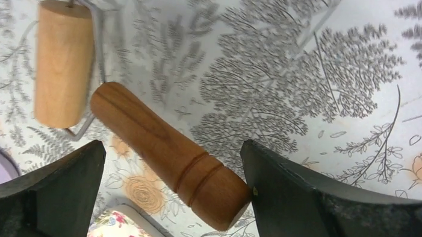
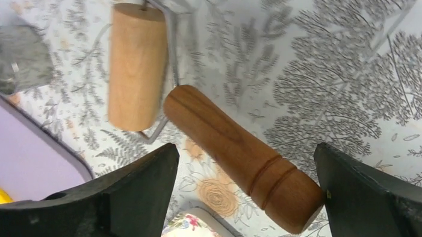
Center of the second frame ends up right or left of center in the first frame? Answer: Left
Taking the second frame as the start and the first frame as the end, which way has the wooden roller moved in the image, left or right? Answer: Left
